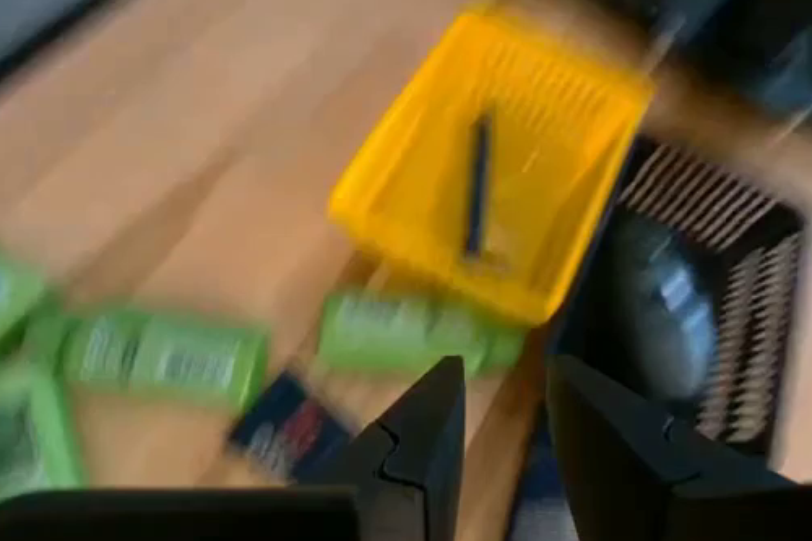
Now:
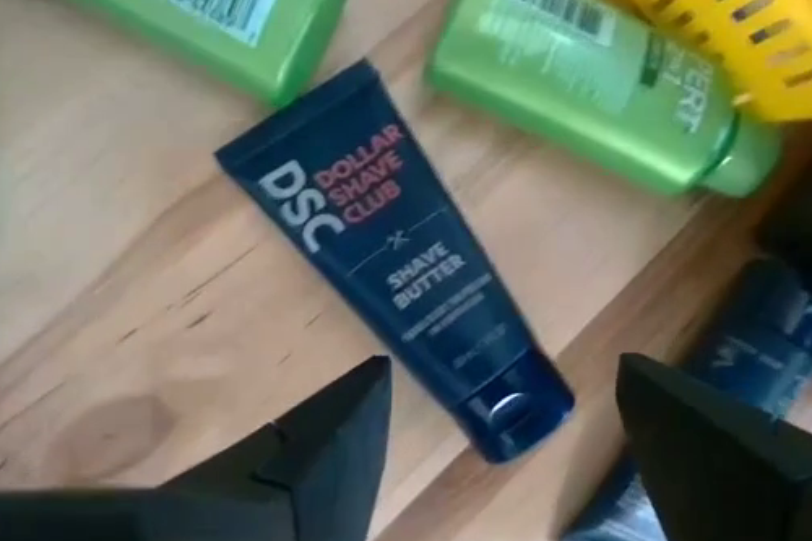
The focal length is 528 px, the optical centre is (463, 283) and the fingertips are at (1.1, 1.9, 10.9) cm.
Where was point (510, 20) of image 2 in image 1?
[353, 322]
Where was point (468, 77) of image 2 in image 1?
[345, 351]
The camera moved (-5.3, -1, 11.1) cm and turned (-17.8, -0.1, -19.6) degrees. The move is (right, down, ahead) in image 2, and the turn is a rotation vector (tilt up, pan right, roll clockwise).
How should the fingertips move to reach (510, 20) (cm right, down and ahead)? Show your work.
Match in image 1: (353, 322)
Lens distortion: small
Without the rotation = (353, 322) rotated by (17.8, 0.1, 19.6) degrees = (372, 118)
Shift in x = 372 − 510 = -138 px
Pixels from centre = 372 − 463 = -91 px
Depth = (focal length × move right − pixels from centre × move ahead) ÷ shift = (528 × (-5.3) − (-91) × 11.1) ÷ (-138) = (-2798.4 − (-1010.1)) ÷ (-138) = -1788.3 ÷ (-138) = 13.0 cm
Right of the camera = (x − centre x) × depth ÷ focal length = (510 − 463) × 13.0 ÷ 528 = 1.2 cm
Down from the camera = (y − centre y) × depth ÷ focal length = (20 − 283) × 13.0 ÷ 528 = -6.5 cm
Offset = (right, down, depth) − fingertips = (1.2, -6.5, 13.0) − (1.1, 1.9, 10.9) = (0.1, -8.4, 2.1) cm
Between the fingers? no
